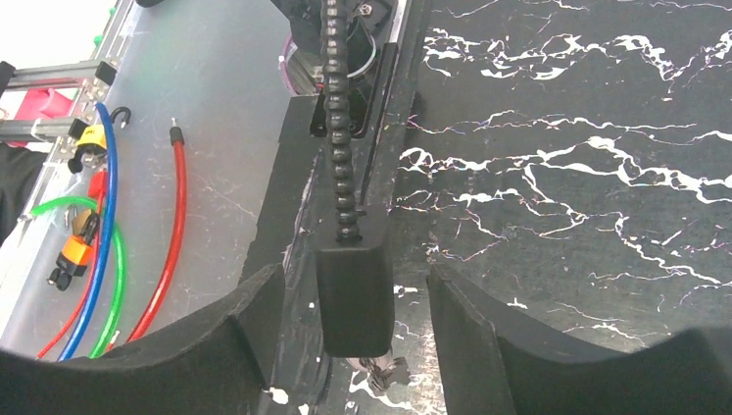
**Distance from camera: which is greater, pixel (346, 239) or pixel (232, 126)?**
pixel (232, 126)

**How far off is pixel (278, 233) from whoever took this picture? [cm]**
46.8 cm

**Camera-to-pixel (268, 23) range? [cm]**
60.6 cm

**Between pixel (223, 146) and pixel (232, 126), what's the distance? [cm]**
3.0 cm

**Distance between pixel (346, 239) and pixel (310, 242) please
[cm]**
35.5 cm

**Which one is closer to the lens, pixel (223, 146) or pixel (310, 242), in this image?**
pixel (310, 242)

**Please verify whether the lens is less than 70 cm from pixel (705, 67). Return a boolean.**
true

